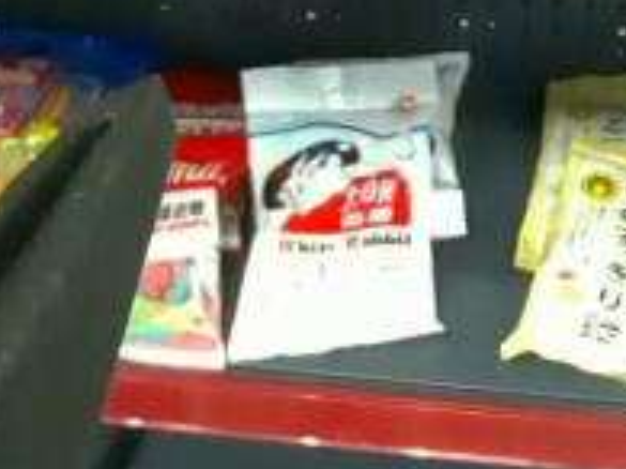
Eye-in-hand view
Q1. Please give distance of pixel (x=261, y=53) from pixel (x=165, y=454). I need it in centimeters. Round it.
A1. approx 46 cm

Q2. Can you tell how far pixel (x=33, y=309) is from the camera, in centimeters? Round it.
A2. Roughly 10 cm from the viewpoint.

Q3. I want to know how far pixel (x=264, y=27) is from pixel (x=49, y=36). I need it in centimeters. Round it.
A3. 17 cm

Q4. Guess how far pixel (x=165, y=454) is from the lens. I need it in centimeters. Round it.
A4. 114 cm from the camera.

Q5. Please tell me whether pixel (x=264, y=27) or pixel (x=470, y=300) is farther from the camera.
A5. Probably pixel (x=264, y=27).

